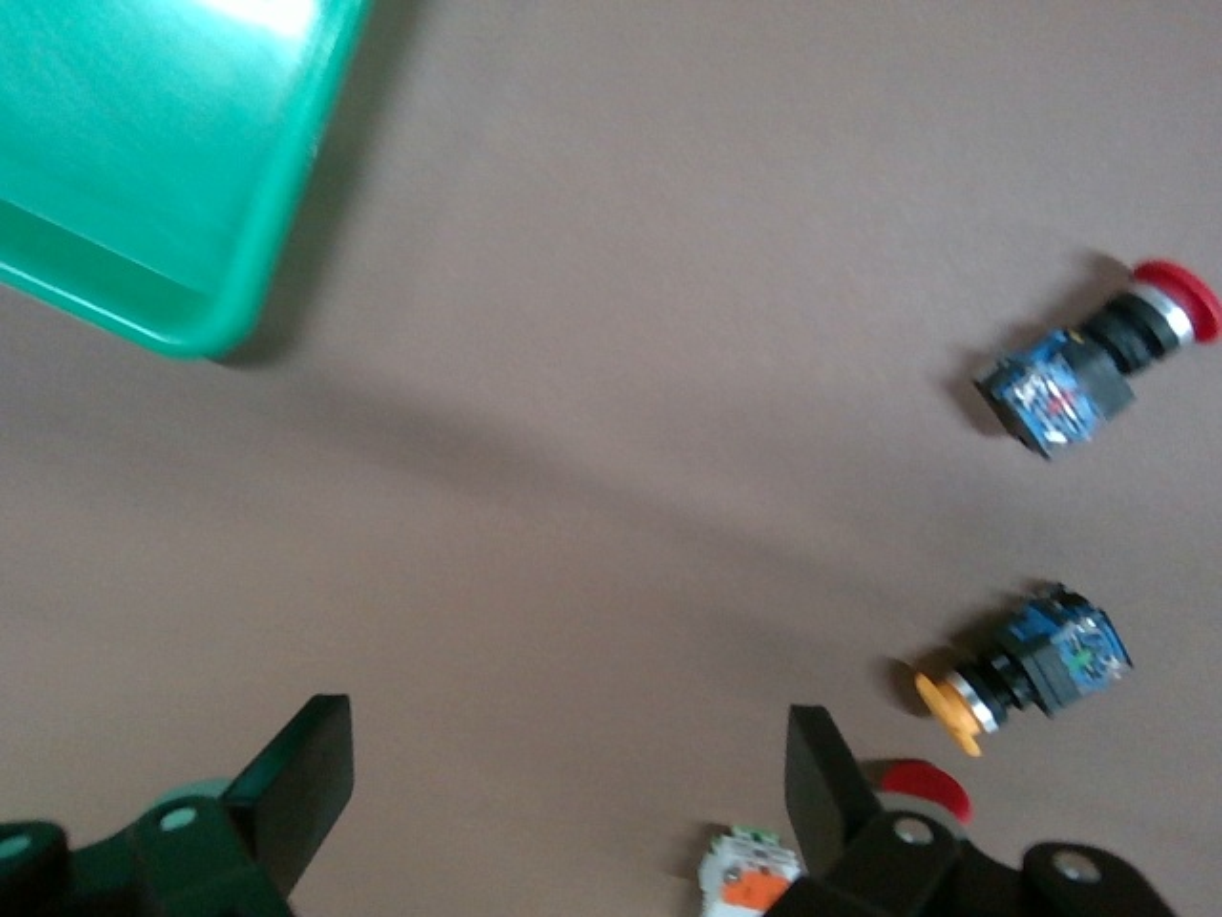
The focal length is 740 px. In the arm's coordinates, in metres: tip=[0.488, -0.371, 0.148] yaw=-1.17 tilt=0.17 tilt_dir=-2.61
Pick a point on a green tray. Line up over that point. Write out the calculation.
Green tray: at (163, 123)
Spot straight below the gripper: (584, 522)
Offset right in the image ≈ -0.147 m
Offset up in the image ≈ 0.157 m
Image right, in the arm's axes = (cos(yaw), sin(yaw)) = (cos(-1.17), sin(-1.17)) = (0.390, -0.921)
Image up, in the arm's axes = (-sin(yaw), cos(yaw)) = (0.921, 0.390)
Move = offset right · image right + offset up · image up = -0.147 · (0.390, -0.921) + 0.157 · (0.921, 0.390) = (0.087, 0.197) m
Target = tip + move = (0.488, -0.371) + (0.087, 0.197) = (0.575, -0.174) m
Length of the move = √(0.087² + 0.197²) = 0.215 m
Lined up before moving (within 0.02 m)? 0.215 ≥ 0.02, so no
